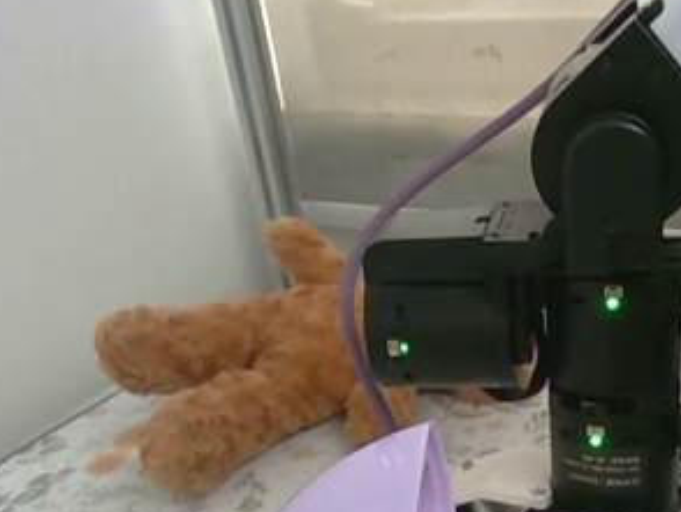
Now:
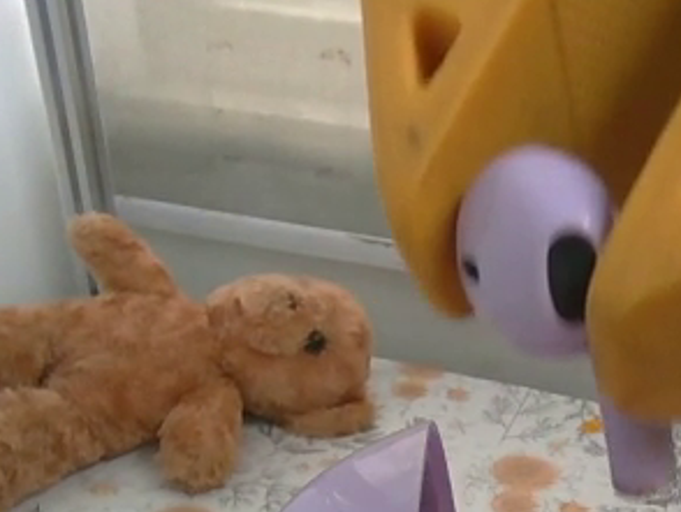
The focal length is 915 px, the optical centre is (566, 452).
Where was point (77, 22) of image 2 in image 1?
[262, 50]
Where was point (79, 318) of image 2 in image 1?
[277, 308]
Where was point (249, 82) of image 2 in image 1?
[409, 86]
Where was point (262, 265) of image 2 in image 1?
hidden
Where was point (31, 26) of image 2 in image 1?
[225, 60]
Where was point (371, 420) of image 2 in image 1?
hidden
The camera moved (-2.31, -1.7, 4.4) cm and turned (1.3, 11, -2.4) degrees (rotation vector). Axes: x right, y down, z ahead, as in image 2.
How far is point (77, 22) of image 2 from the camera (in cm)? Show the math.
In image 1: (262, 50)
Lens distortion: too large to triangulate
Depth: about 74.6 cm
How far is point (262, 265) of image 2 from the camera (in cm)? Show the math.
In image 1: hidden, so can't triangulate
Depth: about 87.6 cm
